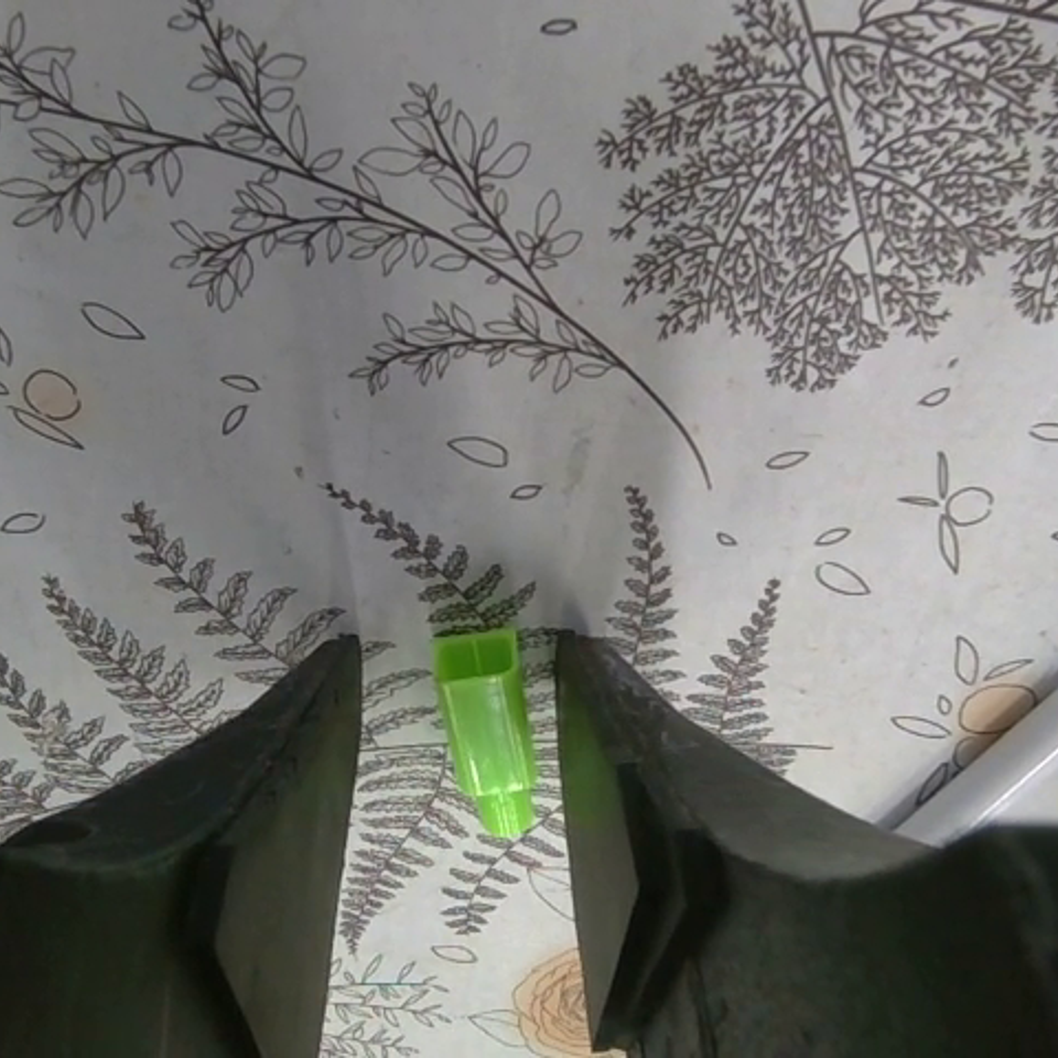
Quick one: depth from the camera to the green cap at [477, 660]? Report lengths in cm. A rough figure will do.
around 14 cm
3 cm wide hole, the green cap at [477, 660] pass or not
yes
